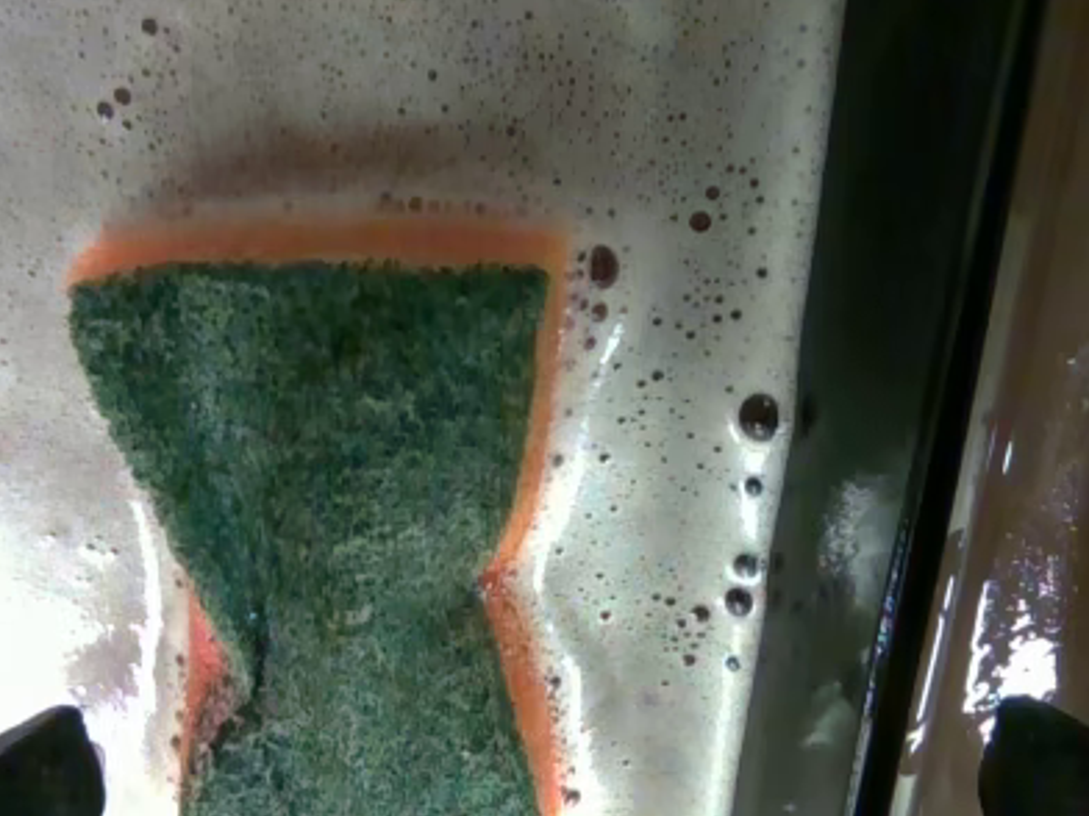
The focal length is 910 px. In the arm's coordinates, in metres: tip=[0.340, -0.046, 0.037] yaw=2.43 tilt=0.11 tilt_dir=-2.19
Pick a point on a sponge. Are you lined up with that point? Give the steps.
Sponge: at (318, 387)
Spot straight below the gripper: (543, 611)
Gap right in the picture ≈ -0.024 m
Gap up in the picture ≈ 0.036 m
Picture right, in the arm's axes = (cos(yaw), sin(yaw)) = (cos(2.43), sin(2.43)) = (-0.757, 0.653)
Picture up, in the arm's axes = (-sin(yaw), cos(yaw)) = (-0.653, -0.757)
Move = gap right × picture right + gap up × picture up = -0.024 × (-0.757, 0.653) + 0.036 × (-0.653, -0.757) = (-0.005, -0.043) m
Target = tip + move = (0.340, -0.046) + (-0.005, -0.043) = (0.335, -0.089) m
Length of the move = √((-0.005)² + (-0.043)²) = 0.043 m
Lined up (within 0.02 m)? 0.043 ≥ 0.02, so no
